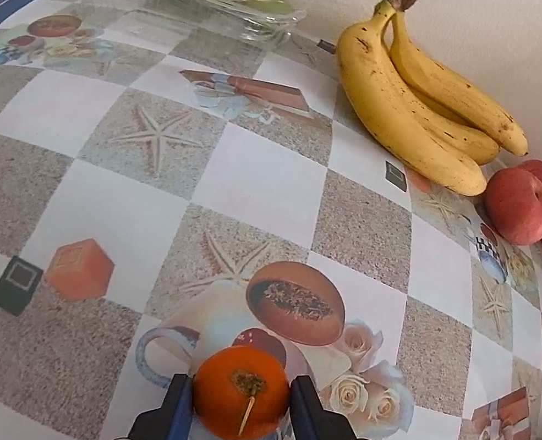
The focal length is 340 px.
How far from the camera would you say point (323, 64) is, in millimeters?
Roughly 294 millimeters
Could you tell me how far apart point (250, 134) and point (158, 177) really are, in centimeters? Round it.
Roughly 6 centimeters
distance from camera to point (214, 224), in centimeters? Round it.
Roughly 16 centimeters
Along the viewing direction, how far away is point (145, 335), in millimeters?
Roughly 127 millimeters
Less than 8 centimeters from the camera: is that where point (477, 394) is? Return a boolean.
False
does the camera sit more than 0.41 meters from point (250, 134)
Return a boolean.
False
